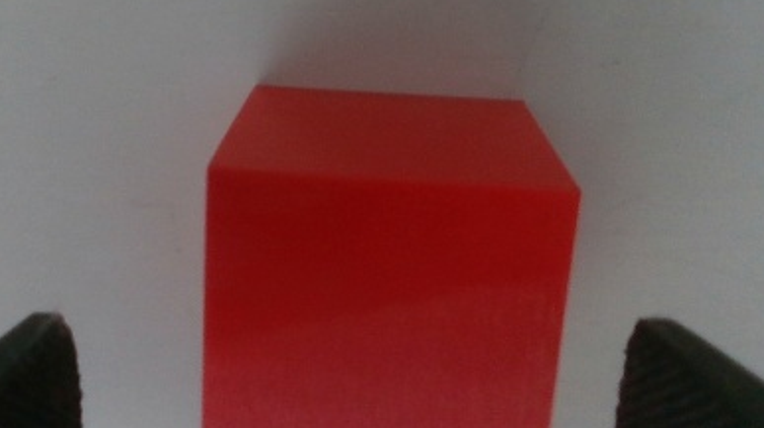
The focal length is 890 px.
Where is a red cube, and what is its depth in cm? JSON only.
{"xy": [393, 200], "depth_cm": 12.2}
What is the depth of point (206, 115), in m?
0.169
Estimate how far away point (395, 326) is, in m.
0.127
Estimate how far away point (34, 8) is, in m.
0.164
